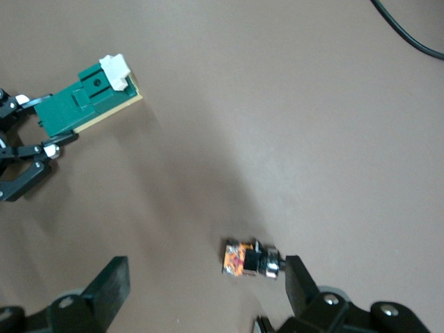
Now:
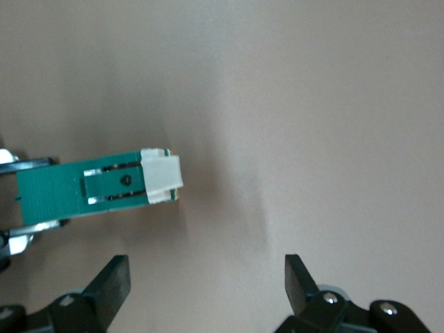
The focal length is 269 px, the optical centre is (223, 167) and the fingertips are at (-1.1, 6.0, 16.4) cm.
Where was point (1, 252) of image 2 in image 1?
[41, 156]
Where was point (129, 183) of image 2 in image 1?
[99, 83]
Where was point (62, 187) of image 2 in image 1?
[63, 106]
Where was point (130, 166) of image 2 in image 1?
[96, 73]
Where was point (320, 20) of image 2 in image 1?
out of view
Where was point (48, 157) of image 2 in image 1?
[49, 93]
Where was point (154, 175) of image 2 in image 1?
[111, 71]
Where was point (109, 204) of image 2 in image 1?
[93, 101]
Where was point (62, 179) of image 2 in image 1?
[61, 100]
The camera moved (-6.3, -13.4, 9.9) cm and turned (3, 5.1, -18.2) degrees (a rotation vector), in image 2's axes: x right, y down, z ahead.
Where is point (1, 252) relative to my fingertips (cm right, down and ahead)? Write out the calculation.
Match in image 1: (41, 156)
Lens distortion: small
With the camera's turn undone = (41, 156) rotated by (-3, -5.1, 18.2) degrees = (17, 106)
Disparity in y = 106 - 252 = -146 px
Pixels from centre = 106 - 167 = -61 px
Depth = (focal length * move down - pixels from centre * move ahead) / disparity = (269 * (-13.4) - (-61) * 9.9) / (-146) = (-3604.6 - (-603.9)) / (-146) = -3000.7 / (-146) = 20.6 cm
Right of the camera ≈ -17.2 cm
Down from the camera ≈ 6.5 cm
From the fingertips = (right, down, depth) - fingertips = (-17.2, 6.5, 20.6) - (-1.1, 6.0, 16.4) = (-16.1, 0.5, 4.2) cm
Between the fingers? no
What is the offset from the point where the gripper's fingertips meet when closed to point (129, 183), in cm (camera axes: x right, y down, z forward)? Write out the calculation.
Match in image 1: (99, 83)
Lens distortion: small
With the camera's turn undone = (99, 83) rotated by (-3, -5.1, 18.2) degrees = (103, 56)
Disparity in y = 56 - 183 = -127 px
Pixels from centre = 56 - 167 = -111 px
Depth = (focal length * move down - pixels from centre * move ahead) / disparity = (269 * (-13.4) - (-111) * 9.9) / (-127) = (-3604.6 - (-1098.9)) / (-127) = -2505.7 / (-127) = 19.7 cm
Right of the camera = (x - centre x) * depth / focal length = (129 - 223) * 19.7 / 269 = -6.9 cm
Down from the camera = (y - centre y) * depth / focal length = (183 - 167) * 19.7 / 269 = 1.2 cm
From the fingertips = (right, down, depth) - fingertips = (-6.9, 1.2, 19.7) - (-1.1, 6.0, 16.4) = (-5.8, -4.8, 3.3) cm
Between the fingers? no
